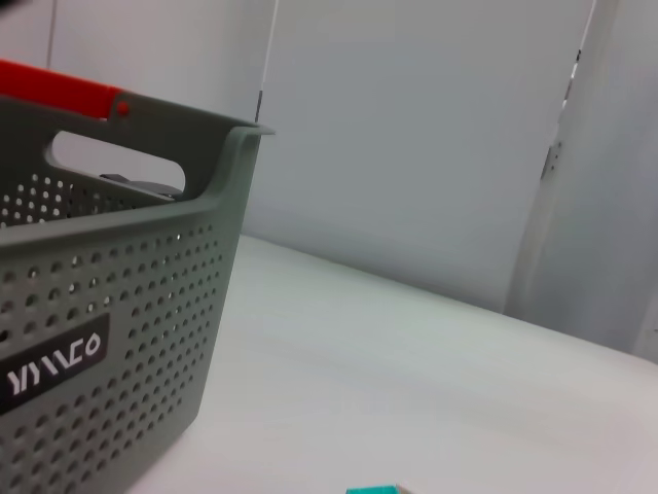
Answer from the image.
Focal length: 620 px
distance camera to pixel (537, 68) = 76.7 cm.
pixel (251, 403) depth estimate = 44.0 cm.
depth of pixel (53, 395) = 24.1 cm.
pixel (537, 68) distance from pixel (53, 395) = 69.7 cm.
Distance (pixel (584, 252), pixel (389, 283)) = 27.0 cm.
